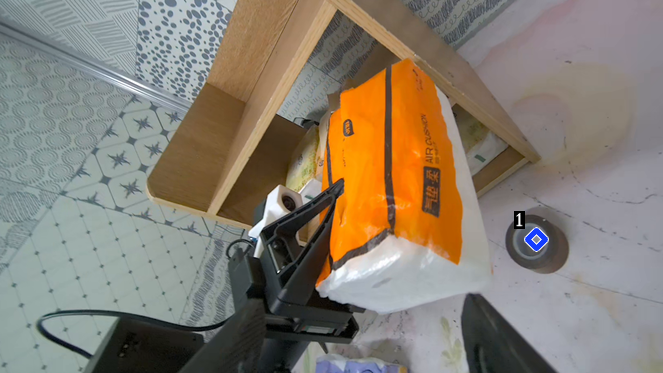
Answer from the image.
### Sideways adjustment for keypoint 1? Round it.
19 centimeters to the right

